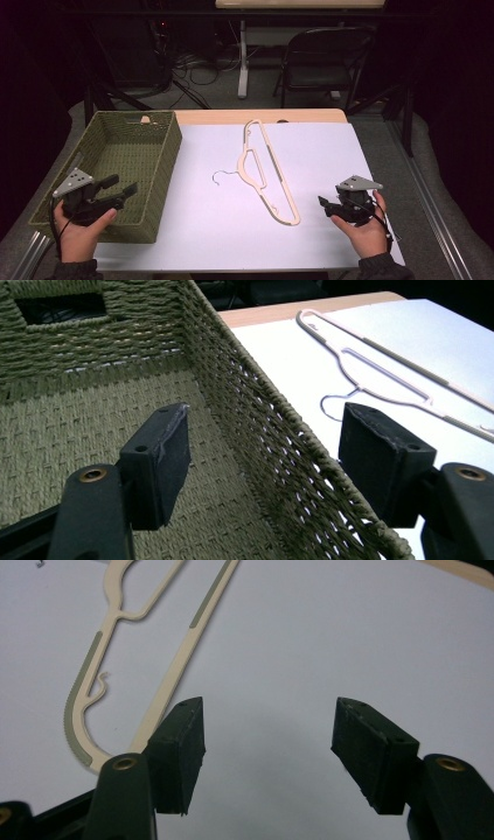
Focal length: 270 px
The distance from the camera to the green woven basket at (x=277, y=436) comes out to 186mm.
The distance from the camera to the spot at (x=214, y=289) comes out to 1516mm.
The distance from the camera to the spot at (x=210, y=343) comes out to 273mm.
